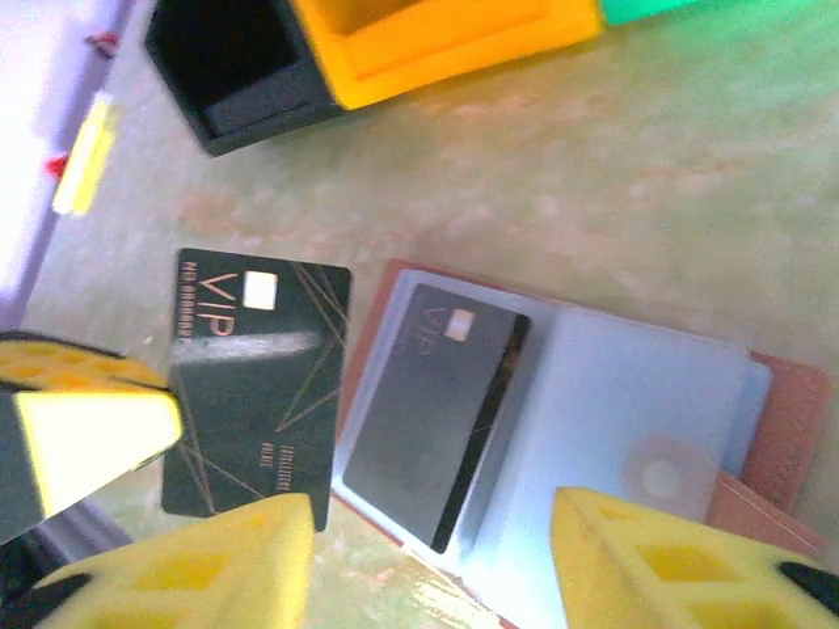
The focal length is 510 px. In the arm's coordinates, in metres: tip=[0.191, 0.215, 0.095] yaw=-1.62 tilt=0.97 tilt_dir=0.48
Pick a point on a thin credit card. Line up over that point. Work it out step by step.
Thin credit card: at (450, 366)
Where the gripper would land: (595, 508)
Error right in the image ≈ -0.041 m
Error up in the image ≈ 0.049 m
Image right, in the arm's axes = (cos(yaw), sin(yaw)) = (cos(-1.62), sin(-1.62)) = (-0.049, -0.999)
Image up, in the arm's axes = (-sin(yaw), cos(yaw)) = (0.999, -0.049)
Move = error right × image right + error up × image up = -0.041 × (-0.049, -0.999) + 0.049 × (0.999, -0.049) = (0.051, 0.039) m
Goal = tip + move = (0.191, 0.215) + (0.051, 0.039) = (0.242, 0.254) m
Distance to move = √(0.051² + 0.039²) = 0.064 m
Lined up to begin with (within 0.02 m)? 0.064 ≥ 0.02, so no
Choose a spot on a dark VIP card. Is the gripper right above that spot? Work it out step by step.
Dark VIP card: at (260, 321)
Where the gripper would land: (595, 508)
Error right in the image ≈ -0.068 m
Error up in the image ≈ 0.055 m
Image right, in the arm's axes = (cos(yaw), sin(yaw)) = (cos(-1.62), sin(-1.62)) = (-0.049, -0.999)
Image up, in the arm's axes = (-sin(yaw), cos(yaw)) = (0.999, -0.049)
Move = error right × image right + error up × image up = -0.068 × (-0.049, -0.999) + 0.055 × (0.999, -0.049) = (0.058, 0.065) m
Goal = tip + move = (0.191, 0.215) + (0.058, 0.065) = (0.249, 0.280) m
Distance to move = √(0.058² + 0.065²) = 0.087 m
Lined up (within 0.02 m)? 0.087 ≥ 0.02, so no
